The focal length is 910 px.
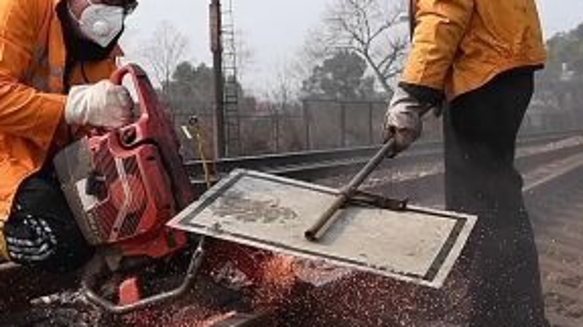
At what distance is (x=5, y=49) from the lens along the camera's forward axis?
3.13 m

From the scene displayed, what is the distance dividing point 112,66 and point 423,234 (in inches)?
58.9

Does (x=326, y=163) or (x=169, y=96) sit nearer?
(x=326, y=163)

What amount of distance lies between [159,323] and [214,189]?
0.54 metres

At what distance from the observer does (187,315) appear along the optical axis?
3346mm

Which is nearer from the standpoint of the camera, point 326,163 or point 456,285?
point 456,285

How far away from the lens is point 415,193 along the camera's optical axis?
940cm

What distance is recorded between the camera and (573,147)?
66.1 feet

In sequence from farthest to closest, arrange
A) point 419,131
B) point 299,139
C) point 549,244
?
point 299,139, point 549,244, point 419,131

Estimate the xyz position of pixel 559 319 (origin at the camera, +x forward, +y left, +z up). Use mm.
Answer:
(4647, -1264, -741)

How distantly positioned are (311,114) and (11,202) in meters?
24.7

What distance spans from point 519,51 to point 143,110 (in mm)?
1484

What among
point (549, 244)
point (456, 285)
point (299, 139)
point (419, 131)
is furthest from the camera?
point (299, 139)

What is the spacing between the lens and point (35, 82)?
3.40 meters

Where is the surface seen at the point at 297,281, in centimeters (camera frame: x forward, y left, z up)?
(354, -2, -45)

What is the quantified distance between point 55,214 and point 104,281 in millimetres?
428

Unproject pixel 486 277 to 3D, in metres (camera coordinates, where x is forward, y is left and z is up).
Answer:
(3.75, -0.75, -0.44)

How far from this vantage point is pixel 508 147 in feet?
12.8

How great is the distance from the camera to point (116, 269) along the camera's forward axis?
3.33 m

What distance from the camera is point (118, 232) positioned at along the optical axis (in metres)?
3.14

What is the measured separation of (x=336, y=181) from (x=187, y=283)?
874 centimetres

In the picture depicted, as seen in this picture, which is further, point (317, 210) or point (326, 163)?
point (326, 163)

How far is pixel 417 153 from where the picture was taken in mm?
17791
